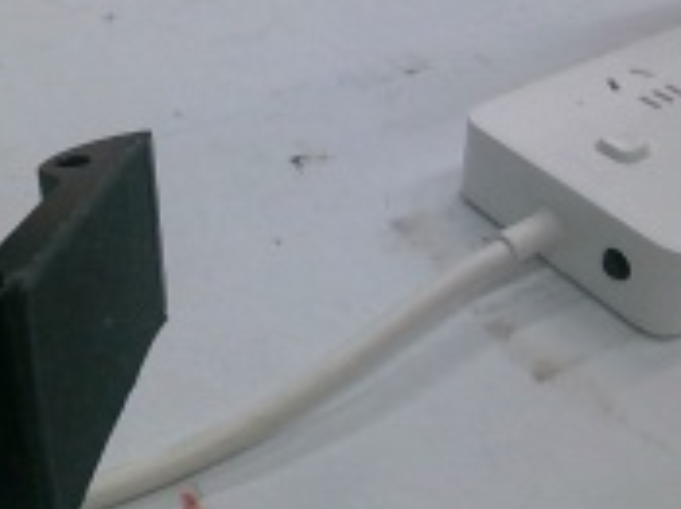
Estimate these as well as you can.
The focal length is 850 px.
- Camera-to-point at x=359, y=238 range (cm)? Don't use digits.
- Twenty-six centimetres
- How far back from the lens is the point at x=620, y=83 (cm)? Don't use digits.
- Twenty-seven centimetres
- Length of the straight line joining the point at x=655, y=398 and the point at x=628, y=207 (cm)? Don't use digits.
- Five centimetres
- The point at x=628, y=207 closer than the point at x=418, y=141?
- Yes
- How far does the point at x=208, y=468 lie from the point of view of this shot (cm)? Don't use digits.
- Twenty centimetres
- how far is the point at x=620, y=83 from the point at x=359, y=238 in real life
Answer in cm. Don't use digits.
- Ten centimetres
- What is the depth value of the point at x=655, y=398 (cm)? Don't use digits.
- Twenty-one centimetres
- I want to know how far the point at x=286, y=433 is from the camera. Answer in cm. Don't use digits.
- Twenty-one centimetres
